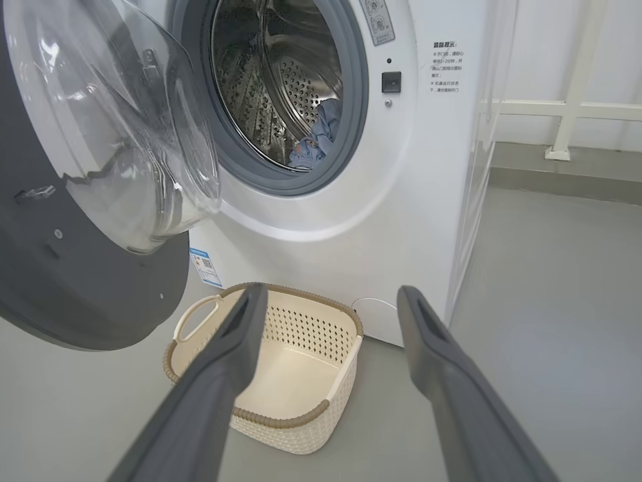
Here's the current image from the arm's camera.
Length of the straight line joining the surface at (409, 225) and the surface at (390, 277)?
Looks like 101 mm.

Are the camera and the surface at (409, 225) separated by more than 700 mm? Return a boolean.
false

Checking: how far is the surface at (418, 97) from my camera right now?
Looks like 342 mm.

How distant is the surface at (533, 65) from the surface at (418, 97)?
I'd say 841 mm.

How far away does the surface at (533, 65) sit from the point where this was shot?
Looks like 913 mm.

